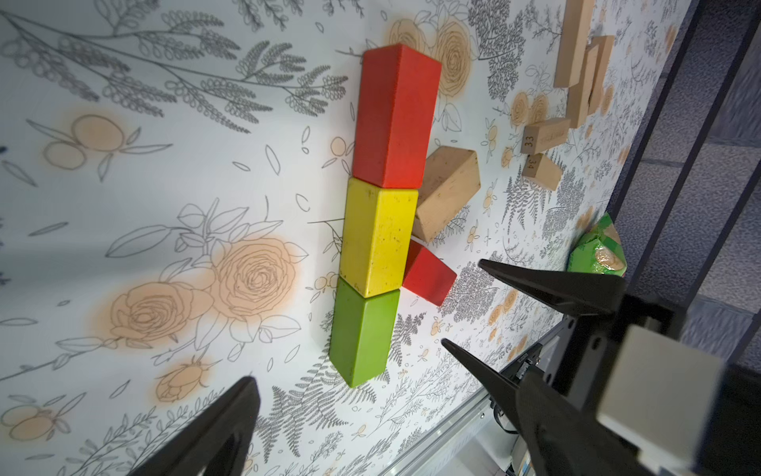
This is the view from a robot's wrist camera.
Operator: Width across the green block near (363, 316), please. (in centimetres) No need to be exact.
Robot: My estimate is 4 cm.
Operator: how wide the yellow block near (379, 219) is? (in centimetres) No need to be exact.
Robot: About 4 cm, judging by the image.
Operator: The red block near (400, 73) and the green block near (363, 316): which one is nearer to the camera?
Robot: The red block is nearer.
